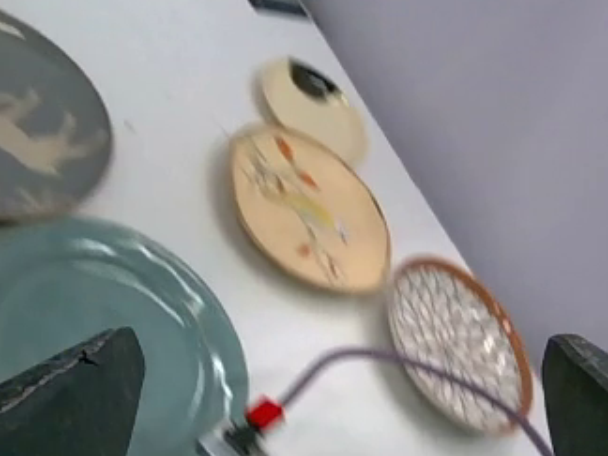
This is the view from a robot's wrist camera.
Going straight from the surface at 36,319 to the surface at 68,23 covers 327 mm.
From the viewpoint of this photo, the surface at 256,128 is 758 mm away.
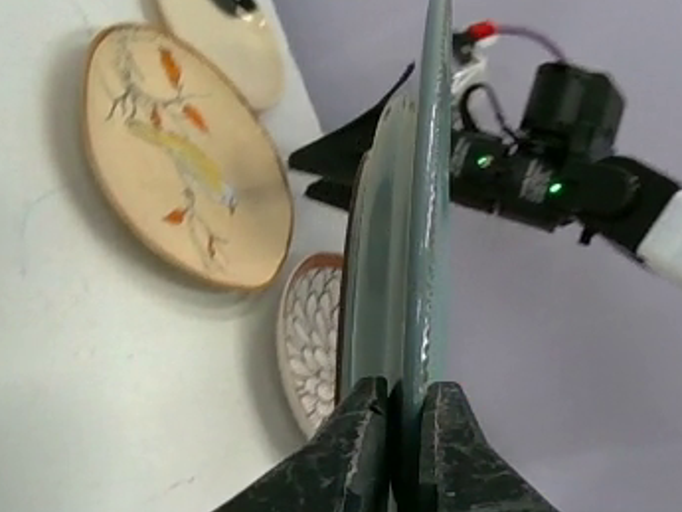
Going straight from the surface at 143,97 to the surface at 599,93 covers 327 mm.
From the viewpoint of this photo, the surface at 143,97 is 572 mm away.
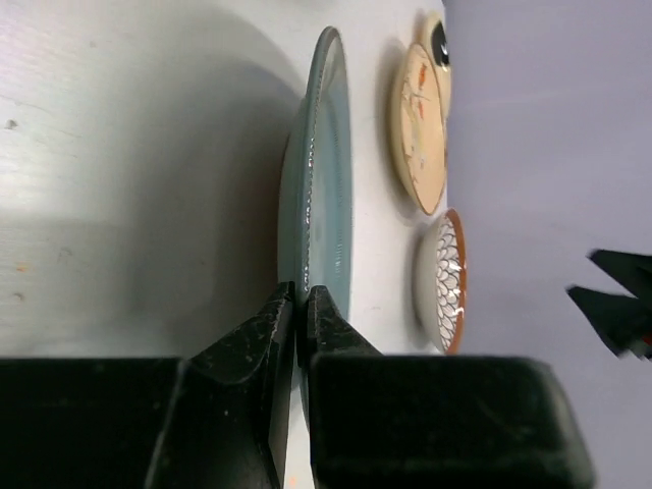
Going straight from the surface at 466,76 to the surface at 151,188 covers 743 mm.
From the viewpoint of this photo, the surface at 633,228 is 623 mm away.
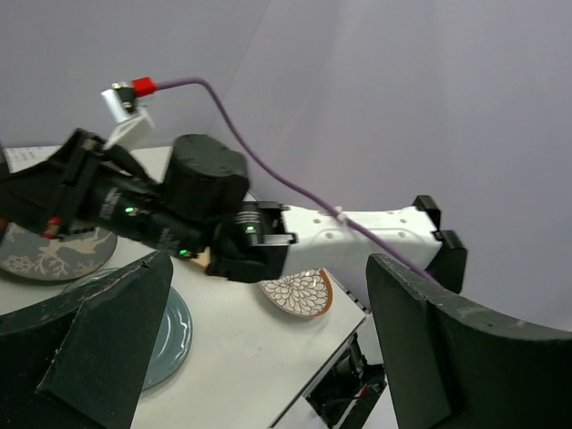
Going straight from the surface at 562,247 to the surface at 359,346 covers 445 mm.
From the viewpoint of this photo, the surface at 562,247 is 700 mm away.
